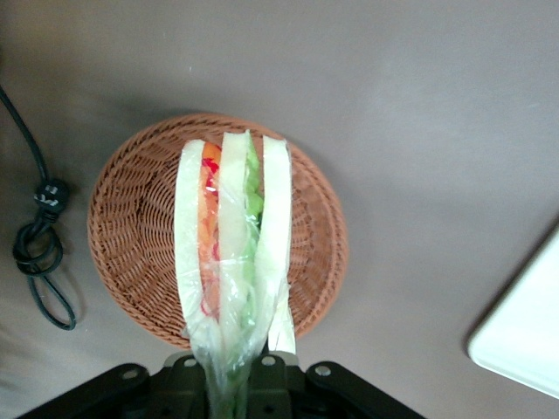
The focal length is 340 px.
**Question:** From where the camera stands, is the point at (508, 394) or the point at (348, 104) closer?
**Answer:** The point at (348, 104)

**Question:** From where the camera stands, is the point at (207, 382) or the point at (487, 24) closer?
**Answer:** The point at (207, 382)

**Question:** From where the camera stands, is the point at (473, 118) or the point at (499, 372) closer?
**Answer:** The point at (473, 118)

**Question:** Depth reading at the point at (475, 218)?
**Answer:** About 401 mm

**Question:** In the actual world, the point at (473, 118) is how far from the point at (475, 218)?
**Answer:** About 117 mm

